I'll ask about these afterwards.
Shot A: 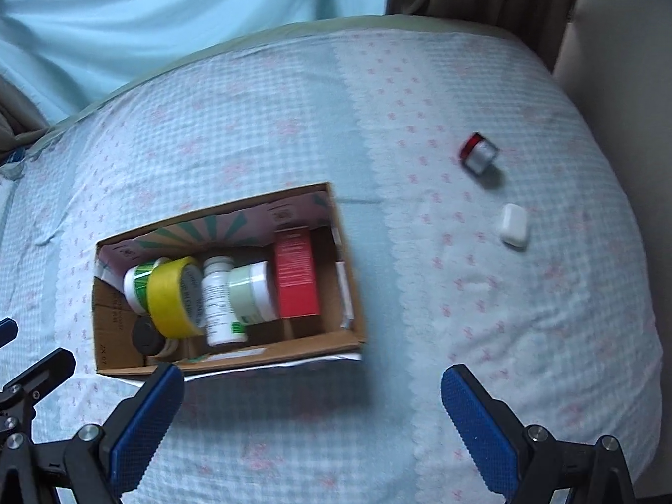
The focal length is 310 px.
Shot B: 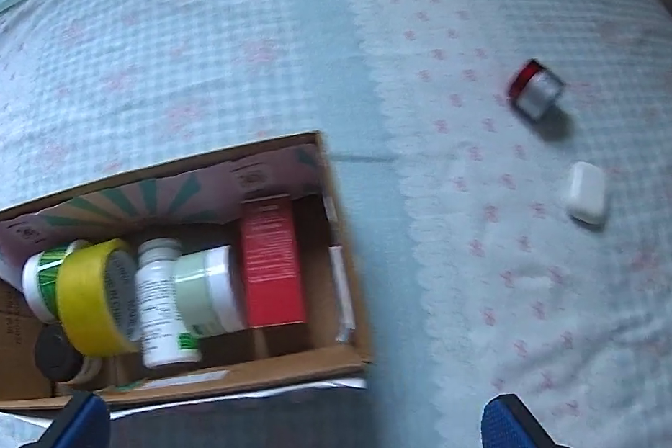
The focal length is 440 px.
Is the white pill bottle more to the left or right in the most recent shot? left
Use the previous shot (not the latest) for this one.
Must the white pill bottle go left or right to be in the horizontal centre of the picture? right
